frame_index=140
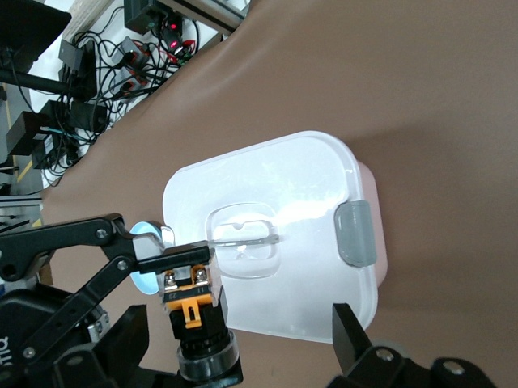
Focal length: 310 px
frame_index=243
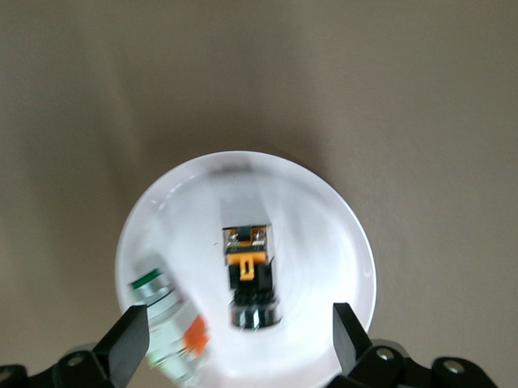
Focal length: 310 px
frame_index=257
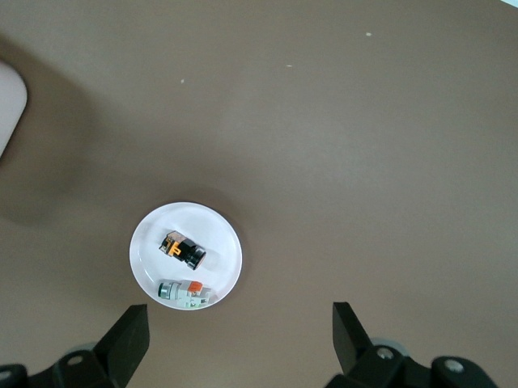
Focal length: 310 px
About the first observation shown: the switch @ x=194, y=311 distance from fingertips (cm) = 3
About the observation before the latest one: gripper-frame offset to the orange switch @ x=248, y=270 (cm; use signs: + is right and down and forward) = [0, -1, 4]
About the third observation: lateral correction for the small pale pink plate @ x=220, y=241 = left
